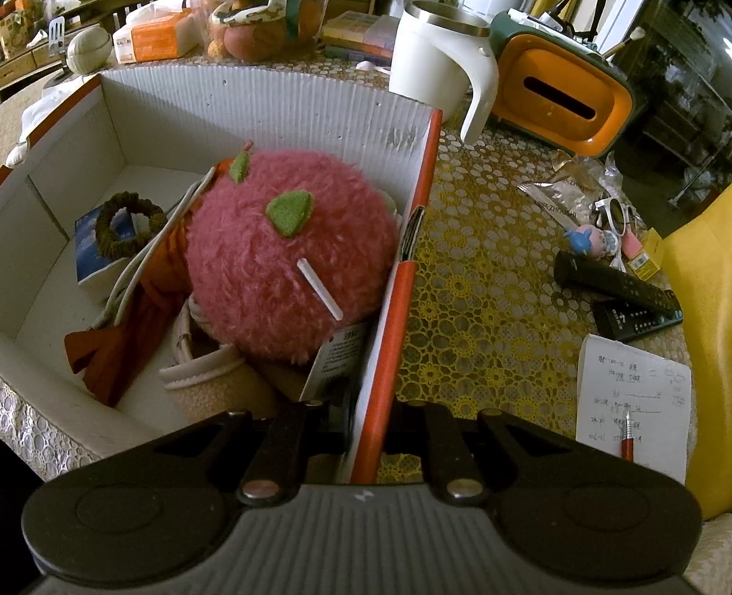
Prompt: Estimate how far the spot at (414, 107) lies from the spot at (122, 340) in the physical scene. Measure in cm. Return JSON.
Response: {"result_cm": 22.5}

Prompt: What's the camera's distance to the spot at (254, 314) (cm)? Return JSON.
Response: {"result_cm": 12.4}

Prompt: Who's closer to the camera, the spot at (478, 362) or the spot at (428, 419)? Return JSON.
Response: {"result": "spot at (428, 419)"}

